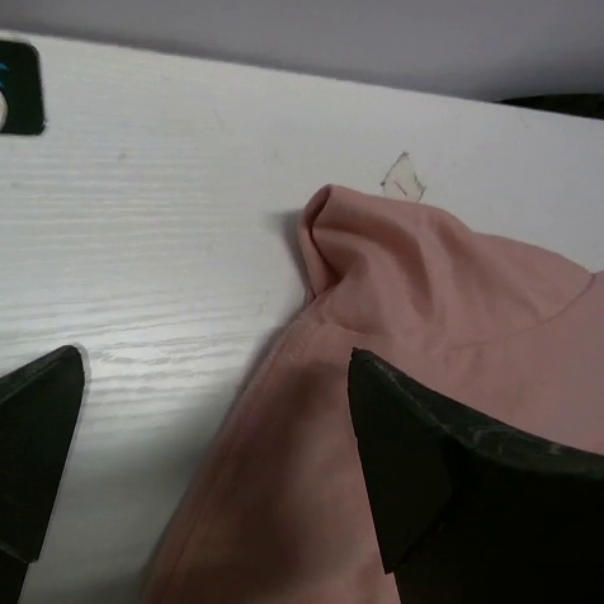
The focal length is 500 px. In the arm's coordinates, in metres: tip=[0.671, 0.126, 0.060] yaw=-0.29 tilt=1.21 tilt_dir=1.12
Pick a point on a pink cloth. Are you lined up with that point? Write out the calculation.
Pink cloth: pixel (503, 325)
Spot straight below the gripper: (180, 374)
Offset right in the image ≈ 0.155 m
Offset up in the image ≈ 0.032 m
Image right, in the arm's axes = (cos(yaw), sin(yaw)) = (cos(-0.29), sin(-0.29)) = (0.958, -0.286)
Image up, in the arm's axes = (-sin(yaw), cos(yaw)) = (0.286, 0.958)
Move = offset right × image right + offset up × image up = 0.155 × (0.958, -0.286) + 0.032 × (0.286, 0.958) = (0.158, -0.014) m
Goal = tip + move = (0.671, 0.126) + (0.158, -0.014) = (0.829, 0.112) m
Distance to move = √(0.158² + (-0.014)²) = 0.159 m
Lined up (within 0.02 m)? 0.159 ≥ 0.02, so no
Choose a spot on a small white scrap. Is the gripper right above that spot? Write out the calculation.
Small white scrap: pixel (401, 184)
Spot straight below the gripper: (180, 374)
Offset right in the image ≈ 0.107 m
Offset up in the image ≈ 0.099 m
Image right, in the arm's axes = (cos(yaw), sin(yaw)) = (cos(-0.29), sin(-0.29)) = (0.958, -0.286)
Image up, in the arm's axes = (-sin(yaw), cos(yaw)) = (0.286, 0.958)
Move = offset right × image right + offset up × image up = 0.107 × (0.958, -0.286) + 0.099 × (0.286, 0.958) = (0.131, 0.064) m
Goal = tip + move = (0.671, 0.126) + (0.131, 0.064) = (0.802, 0.190) m
Distance to move = √(0.131² + 0.064²) = 0.146 m
Lined up (within 0.02 m)? 0.146 ≥ 0.02, so no
